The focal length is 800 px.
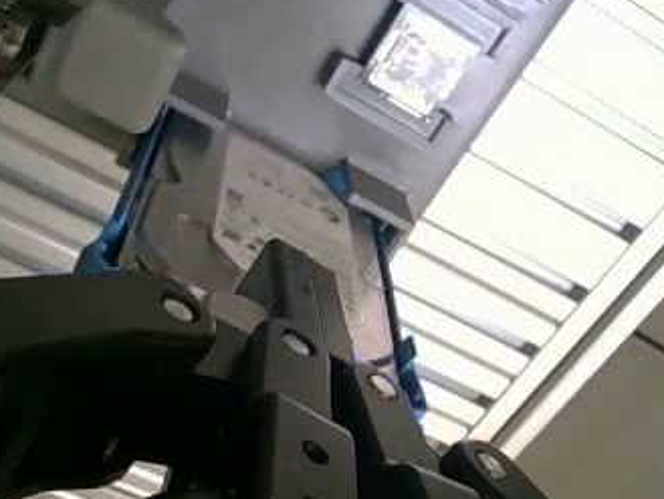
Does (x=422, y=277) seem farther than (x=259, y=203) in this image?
Yes

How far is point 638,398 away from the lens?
1433mm

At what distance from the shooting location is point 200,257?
0.251 m

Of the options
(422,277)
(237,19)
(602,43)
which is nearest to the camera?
(237,19)

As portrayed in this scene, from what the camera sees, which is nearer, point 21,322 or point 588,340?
point 21,322

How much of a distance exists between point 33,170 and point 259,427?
314mm

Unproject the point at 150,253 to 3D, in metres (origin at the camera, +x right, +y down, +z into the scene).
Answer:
(-0.055, 0.001, 0.239)

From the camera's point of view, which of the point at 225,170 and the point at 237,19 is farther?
the point at 237,19

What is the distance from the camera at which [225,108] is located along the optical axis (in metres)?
0.337

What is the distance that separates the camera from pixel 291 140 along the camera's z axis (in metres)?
0.363

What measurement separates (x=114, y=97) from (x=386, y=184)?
0.178 metres

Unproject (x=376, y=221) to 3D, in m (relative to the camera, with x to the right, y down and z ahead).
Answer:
(0.019, -0.012, 0.355)

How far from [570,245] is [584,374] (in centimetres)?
8.0

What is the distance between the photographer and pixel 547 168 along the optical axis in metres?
0.389

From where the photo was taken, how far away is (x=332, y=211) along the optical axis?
0.339 meters

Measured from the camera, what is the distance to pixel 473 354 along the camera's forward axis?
1.428 ft

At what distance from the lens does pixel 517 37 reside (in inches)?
13.56

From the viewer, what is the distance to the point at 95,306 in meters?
0.097

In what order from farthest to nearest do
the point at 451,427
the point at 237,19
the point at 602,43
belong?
the point at 451,427
the point at 602,43
the point at 237,19

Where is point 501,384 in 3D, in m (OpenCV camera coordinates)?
(0.093, 0.075, 0.446)

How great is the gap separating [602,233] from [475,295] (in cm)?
6.8

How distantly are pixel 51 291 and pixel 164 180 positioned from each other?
0.190 metres

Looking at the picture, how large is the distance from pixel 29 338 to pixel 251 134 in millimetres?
280
